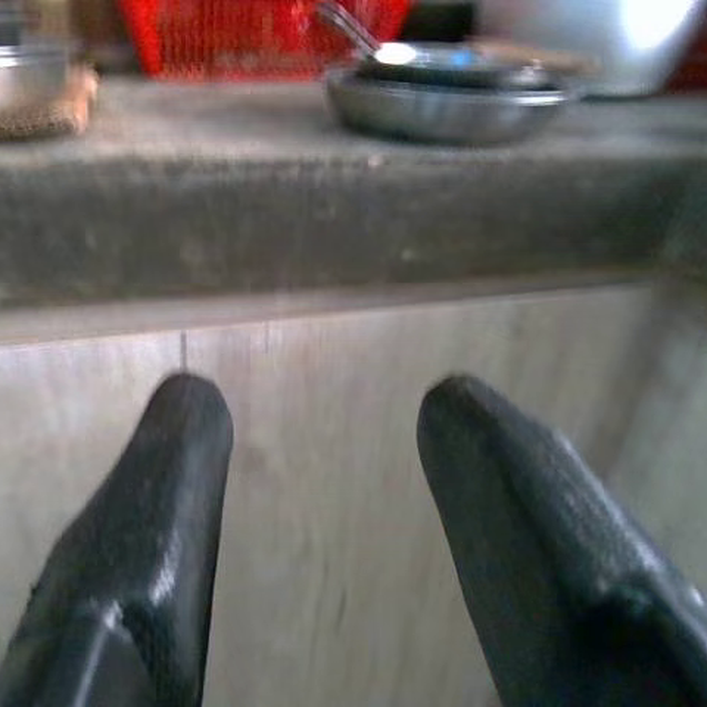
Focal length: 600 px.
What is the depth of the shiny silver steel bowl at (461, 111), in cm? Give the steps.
Physical size: about 13.6 cm
Edges: (330, 100), (550, 120)
Size in pixels = sqrt((550 - 330)^2 + (120 - 100)^2) = 221 px
Distance = focal length * physical size / size in pixels = 600 * 13.6 / 221 = 36.9 cm
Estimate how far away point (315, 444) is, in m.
0.419
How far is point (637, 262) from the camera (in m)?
0.405
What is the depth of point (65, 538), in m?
0.065
